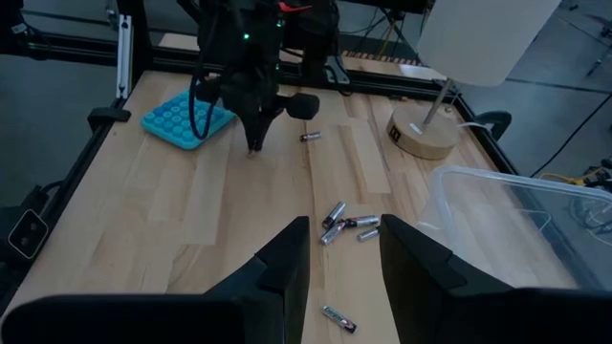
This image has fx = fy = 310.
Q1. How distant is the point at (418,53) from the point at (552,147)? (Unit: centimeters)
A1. approx 251.5cm

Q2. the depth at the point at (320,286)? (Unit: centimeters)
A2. That's 38.8cm.

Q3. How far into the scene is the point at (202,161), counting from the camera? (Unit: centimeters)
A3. It's roughly 49.5cm from the lens.

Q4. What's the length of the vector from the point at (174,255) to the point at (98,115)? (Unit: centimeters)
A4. Just about 30.1cm.

